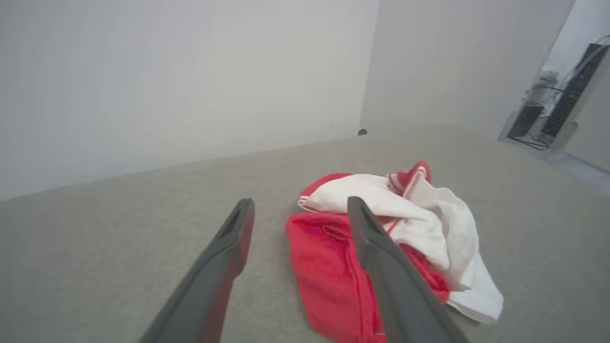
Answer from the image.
Q: Answer this for the image: point (72, 284) closer to the camera than point (358, 86)? Reply YES or NO.
A: YES
Q: For this image, determine the depth of point (252, 111). Measure in cm. Round it. Write numbers in words.
A: sixty centimetres
Q: does point (561, 116) exceed 75 centimetres in distance from the camera
Reply YES or NO.
A: YES
Q: In terms of distance to the camera, which is greater: point (484, 321) or point (191, 194)?
A: point (191, 194)
Q: I'm checking: point (373, 110) further than 60 centimetres from the camera? Reply YES or NO.
A: YES
